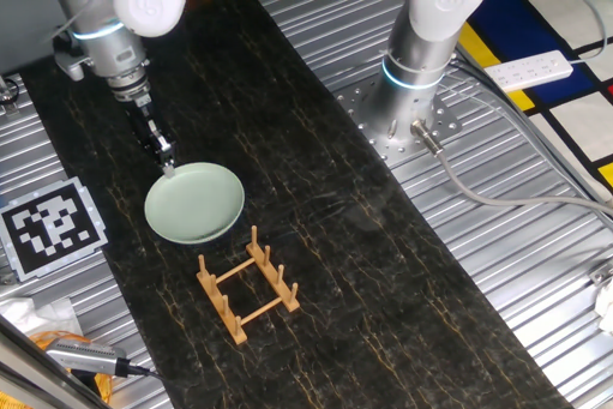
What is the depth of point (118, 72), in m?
0.934
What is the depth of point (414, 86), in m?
1.073
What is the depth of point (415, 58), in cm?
101.1
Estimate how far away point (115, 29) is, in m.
0.898
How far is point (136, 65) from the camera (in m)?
0.942
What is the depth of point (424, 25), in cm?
94.1
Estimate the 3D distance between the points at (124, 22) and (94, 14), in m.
0.122
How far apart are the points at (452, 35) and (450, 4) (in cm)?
8.1
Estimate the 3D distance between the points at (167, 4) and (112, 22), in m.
0.165
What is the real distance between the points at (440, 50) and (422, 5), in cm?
11.8
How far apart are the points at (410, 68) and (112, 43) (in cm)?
53.8
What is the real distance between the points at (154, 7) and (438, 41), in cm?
49.9
